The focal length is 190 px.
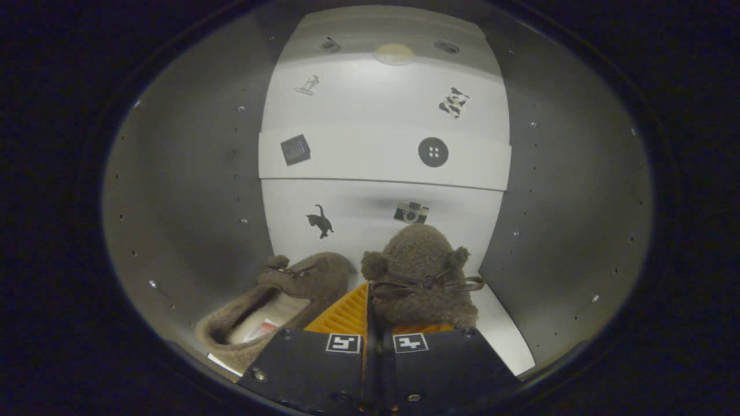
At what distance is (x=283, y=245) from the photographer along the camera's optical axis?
27.2 centimetres

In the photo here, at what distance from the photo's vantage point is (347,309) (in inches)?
4.17

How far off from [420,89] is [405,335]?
10.67 inches

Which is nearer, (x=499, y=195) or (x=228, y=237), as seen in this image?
(x=228, y=237)

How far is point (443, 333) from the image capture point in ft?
0.21

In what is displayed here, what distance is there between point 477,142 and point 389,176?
12.9cm

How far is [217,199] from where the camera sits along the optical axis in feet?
0.48

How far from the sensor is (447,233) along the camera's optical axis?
0.25m

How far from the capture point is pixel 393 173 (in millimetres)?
220

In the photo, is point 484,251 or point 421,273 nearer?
point 421,273

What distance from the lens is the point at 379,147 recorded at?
0.21 meters

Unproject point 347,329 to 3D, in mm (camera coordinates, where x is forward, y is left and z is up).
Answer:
(82, 15, -77)

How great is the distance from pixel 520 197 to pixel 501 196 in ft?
0.13

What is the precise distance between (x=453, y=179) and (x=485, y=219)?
8.9 cm

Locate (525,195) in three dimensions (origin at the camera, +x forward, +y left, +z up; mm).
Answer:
(175, -187, 20)

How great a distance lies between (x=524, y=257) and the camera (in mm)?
164

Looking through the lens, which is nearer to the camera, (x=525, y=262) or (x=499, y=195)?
(x=525, y=262)
